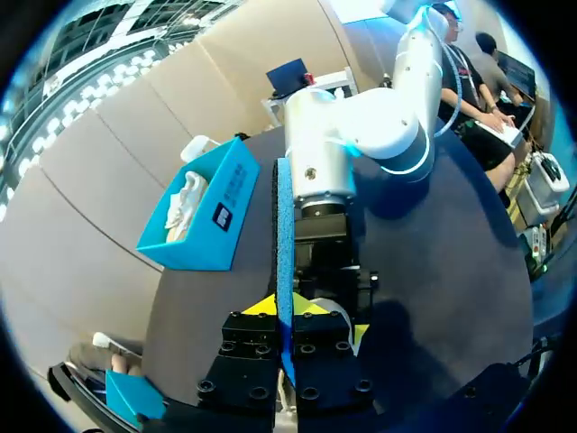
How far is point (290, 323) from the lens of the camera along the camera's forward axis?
3.36 inches

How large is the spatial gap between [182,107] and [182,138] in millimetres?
390

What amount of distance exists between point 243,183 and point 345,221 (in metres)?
0.381

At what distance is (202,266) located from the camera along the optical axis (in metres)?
0.431

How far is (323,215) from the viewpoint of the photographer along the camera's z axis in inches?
9.11

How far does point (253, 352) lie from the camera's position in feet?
0.220

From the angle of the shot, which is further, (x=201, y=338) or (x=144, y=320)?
(x=144, y=320)

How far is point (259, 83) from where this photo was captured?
71.41 inches

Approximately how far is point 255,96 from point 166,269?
2229 mm

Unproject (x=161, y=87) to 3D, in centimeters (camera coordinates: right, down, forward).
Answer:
(-143.8, -153.0, 143.4)

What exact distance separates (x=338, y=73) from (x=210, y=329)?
1893 mm

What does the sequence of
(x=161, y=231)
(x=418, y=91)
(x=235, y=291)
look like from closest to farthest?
(x=418, y=91) < (x=235, y=291) < (x=161, y=231)

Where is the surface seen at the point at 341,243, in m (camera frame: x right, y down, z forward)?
(0.063, 0.026, 0.212)

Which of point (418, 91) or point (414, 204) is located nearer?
point (418, 91)

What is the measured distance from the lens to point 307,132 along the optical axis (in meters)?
0.237

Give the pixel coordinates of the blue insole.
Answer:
(284, 234)

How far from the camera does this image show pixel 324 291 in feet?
0.789

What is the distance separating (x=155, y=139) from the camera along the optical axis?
1550 millimetres
